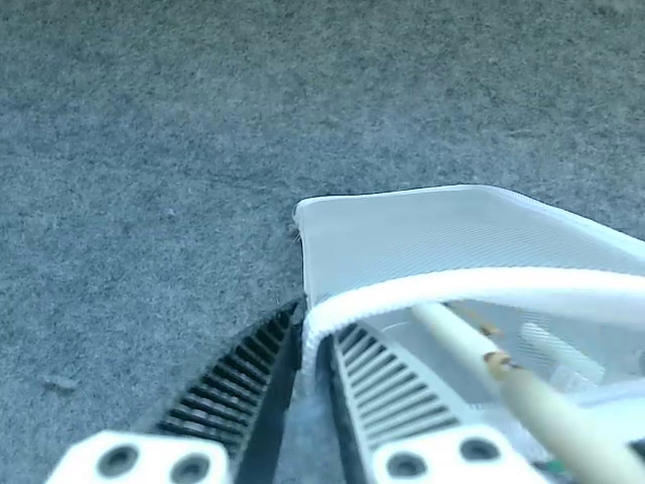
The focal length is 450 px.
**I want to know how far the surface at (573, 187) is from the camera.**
about 0.290 meters

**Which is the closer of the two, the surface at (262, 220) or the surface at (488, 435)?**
the surface at (488, 435)

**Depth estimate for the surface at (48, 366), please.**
about 0.306 meters

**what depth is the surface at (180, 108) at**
about 0.342 meters

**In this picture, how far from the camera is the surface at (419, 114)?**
about 0.316 meters

